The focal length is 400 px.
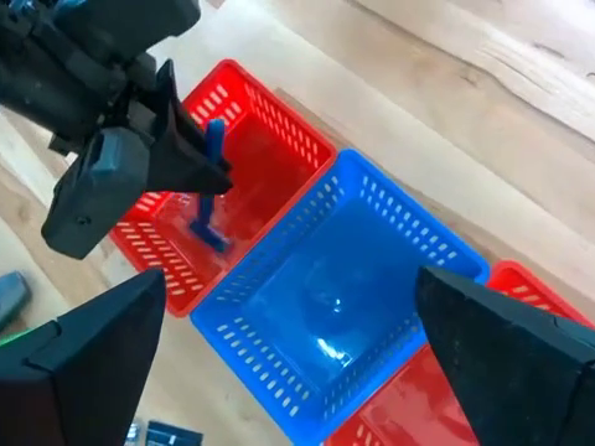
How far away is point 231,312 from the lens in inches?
11.77

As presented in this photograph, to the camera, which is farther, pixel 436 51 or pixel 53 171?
pixel 53 171

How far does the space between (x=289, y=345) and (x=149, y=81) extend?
0.20m

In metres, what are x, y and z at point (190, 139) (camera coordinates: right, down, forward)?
(-0.068, -0.053, 0.252)

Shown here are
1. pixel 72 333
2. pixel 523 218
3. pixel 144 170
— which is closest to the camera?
pixel 72 333

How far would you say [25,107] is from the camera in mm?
182

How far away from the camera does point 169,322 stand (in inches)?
12.74

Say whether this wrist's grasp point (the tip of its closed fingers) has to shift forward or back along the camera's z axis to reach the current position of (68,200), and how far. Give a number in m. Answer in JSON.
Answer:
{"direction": "forward", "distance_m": 0.048}

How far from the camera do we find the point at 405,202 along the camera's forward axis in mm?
248

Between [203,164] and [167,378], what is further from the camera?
[167,378]

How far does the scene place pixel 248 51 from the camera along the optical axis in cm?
34.7

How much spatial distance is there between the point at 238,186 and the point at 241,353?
0.13 meters

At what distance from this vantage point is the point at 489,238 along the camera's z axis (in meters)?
0.29

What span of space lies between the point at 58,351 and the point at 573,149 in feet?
1.09

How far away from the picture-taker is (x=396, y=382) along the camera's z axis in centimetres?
28.7

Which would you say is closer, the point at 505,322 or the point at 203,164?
the point at 505,322

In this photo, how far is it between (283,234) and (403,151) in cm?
11.4

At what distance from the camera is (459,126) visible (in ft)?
1.01

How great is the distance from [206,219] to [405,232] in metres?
0.15

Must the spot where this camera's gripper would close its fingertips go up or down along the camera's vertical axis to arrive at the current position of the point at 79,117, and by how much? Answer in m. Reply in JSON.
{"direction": "up", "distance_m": 0.071}

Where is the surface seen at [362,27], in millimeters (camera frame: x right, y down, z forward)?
(52, -159, 332)

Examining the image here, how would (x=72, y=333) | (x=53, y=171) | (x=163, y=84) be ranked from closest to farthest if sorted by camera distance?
(x=72, y=333), (x=163, y=84), (x=53, y=171)

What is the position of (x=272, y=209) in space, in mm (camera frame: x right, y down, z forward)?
(-21, -10, 319)

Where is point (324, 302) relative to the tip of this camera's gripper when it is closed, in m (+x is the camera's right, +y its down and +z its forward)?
(0.018, 0.041, 0.194)

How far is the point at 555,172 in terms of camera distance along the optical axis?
293 mm

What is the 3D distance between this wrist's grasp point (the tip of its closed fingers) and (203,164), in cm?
15.2

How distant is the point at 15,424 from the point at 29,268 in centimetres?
37.4
